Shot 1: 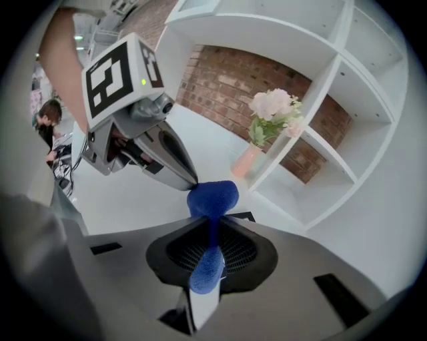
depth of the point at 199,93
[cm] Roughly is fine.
roughly 57 cm
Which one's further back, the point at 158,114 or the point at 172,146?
the point at 172,146
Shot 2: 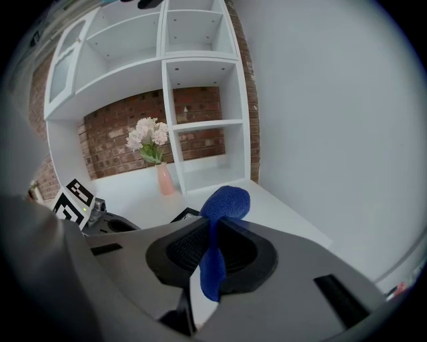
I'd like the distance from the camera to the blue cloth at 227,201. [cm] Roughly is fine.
roughly 11 cm
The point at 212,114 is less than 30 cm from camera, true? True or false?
false
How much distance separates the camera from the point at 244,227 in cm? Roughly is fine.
roughly 8 cm
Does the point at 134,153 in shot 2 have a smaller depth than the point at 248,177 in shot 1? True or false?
false
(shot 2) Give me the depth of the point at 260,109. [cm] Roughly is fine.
roughly 64 cm
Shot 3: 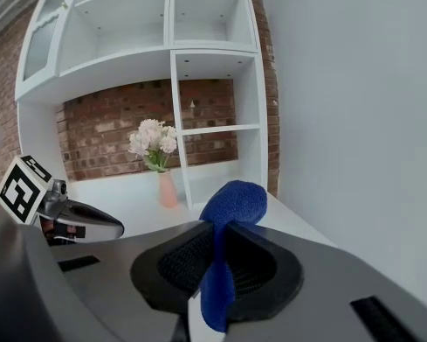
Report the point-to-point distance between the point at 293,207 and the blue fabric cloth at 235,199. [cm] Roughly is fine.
roughly 81 cm
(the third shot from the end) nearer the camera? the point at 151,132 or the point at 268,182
the point at 151,132
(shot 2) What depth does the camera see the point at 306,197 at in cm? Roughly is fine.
roughly 42 cm
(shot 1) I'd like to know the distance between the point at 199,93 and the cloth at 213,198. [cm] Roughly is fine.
roughly 71 cm
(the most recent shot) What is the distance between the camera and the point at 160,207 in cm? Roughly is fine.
roughly 46 cm
